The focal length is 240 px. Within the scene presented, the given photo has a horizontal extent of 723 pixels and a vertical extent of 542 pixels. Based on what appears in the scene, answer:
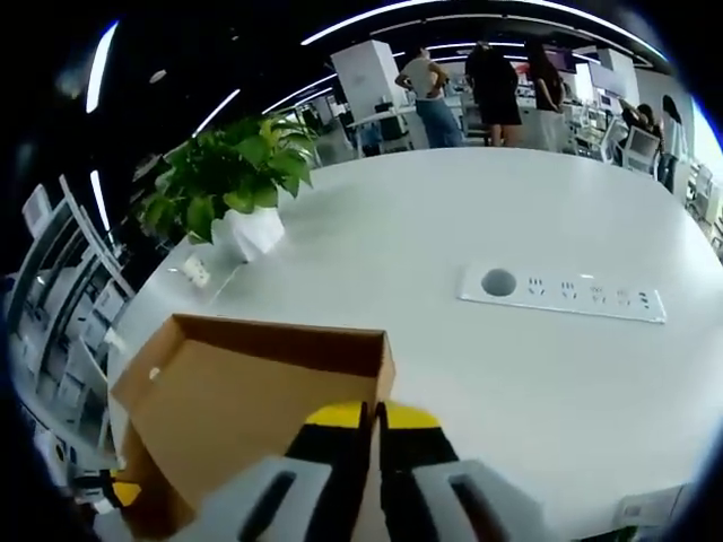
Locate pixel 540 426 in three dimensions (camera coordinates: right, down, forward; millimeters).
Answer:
(135, 108, 132)

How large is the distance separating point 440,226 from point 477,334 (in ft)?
0.646

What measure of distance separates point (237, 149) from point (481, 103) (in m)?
2.463

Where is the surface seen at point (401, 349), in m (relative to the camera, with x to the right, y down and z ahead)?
(0.029, 0.057, 0.227)

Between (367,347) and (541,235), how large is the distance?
297mm

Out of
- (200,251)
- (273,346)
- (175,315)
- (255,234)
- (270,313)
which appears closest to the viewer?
(273,346)

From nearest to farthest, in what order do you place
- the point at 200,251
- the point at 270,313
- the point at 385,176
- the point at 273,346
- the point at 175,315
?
1. the point at 273,346
2. the point at 175,315
3. the point at 270,313
4. the point at 385,176
5. the point at 200,251

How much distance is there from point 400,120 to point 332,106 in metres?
2.339

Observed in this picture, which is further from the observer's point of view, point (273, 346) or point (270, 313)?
point (270, 313)

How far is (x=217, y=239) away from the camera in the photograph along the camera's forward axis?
2.320ft

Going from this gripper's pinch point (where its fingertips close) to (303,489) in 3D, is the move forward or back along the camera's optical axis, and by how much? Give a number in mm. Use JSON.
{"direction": "back", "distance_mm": 82}

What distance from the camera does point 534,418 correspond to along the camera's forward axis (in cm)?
13.9

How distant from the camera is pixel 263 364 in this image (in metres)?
0.185

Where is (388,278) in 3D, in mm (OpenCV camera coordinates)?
(21, -16, 302)

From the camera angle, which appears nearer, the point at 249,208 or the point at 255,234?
the point at 249,208

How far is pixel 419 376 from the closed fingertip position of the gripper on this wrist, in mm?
84

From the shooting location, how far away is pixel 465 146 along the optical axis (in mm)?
2220

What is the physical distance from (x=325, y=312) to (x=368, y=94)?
5377 millimetres

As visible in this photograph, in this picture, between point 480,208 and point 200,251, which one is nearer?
point 480,208

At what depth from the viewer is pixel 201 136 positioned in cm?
25.9

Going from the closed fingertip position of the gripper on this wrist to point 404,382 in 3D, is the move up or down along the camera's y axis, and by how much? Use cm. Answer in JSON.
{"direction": "down", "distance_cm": 2.7}

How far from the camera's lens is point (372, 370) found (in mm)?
153

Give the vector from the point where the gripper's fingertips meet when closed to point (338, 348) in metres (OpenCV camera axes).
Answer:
(-0.033, -0.018, 0.024)

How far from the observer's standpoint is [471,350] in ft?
0.664

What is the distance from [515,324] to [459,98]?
112.46 inches

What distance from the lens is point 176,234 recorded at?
10.597ft

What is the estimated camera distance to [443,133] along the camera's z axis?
1.997 m
